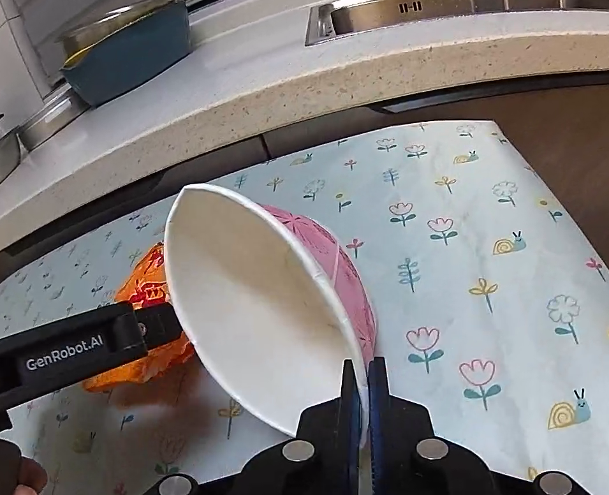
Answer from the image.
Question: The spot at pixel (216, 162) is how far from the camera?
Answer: 14.6in

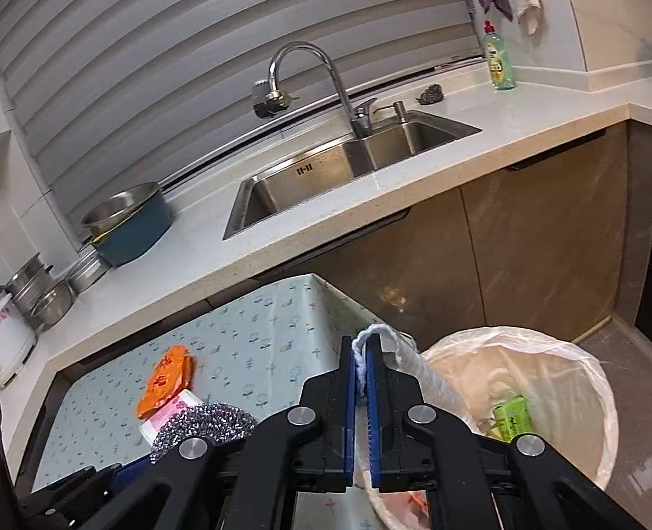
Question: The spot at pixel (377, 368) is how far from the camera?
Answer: 4.0in

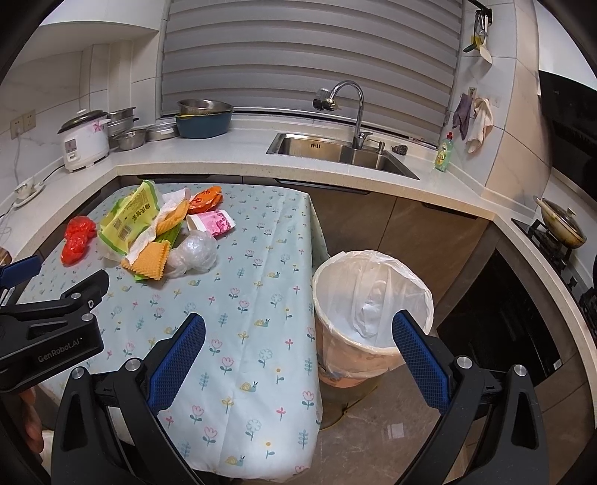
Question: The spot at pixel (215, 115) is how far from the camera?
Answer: 31.9in

